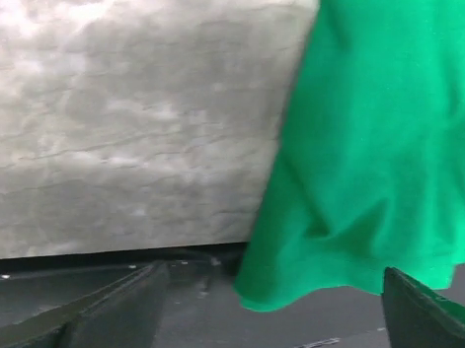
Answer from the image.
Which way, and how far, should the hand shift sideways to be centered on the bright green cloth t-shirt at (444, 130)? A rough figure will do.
Should be 74 mm right.

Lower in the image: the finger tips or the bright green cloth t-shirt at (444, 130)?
The finger tips are lower in the image.

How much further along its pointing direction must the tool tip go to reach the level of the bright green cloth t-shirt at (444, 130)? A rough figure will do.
Estimated 61 mm.

